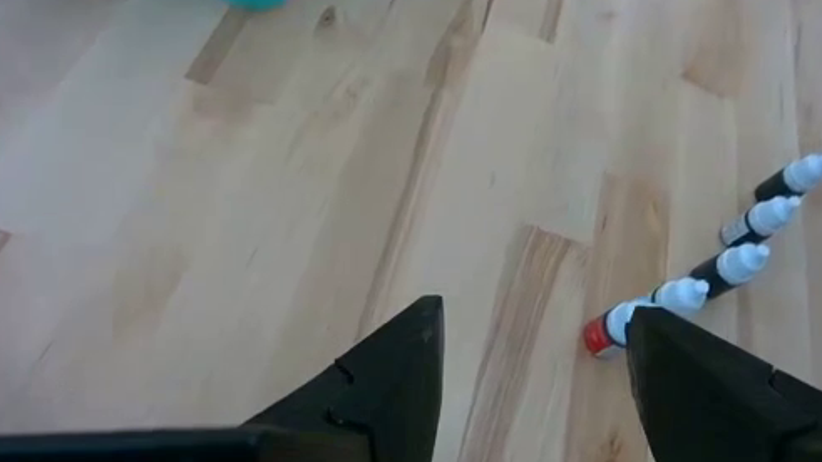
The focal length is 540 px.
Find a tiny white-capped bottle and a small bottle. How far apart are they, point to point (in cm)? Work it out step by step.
Tiny white-capped bottle: at (727, 272), depth: about 26.1 cm
Small bottle: at (767, 216), depth: about 27.7 cm
Offset in the image plane: about 3.9 cm
Depth offset = 27.7 - 26.1 = 1.6 cm
Total distance = sqrt(offset in the image plane^2 + depth offset^2) = sqrt(3.9^2 + 1.6^2) = 4.2 cm
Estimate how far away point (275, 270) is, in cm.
23.4
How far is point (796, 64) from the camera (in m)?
0.391
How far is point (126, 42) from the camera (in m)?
0.260
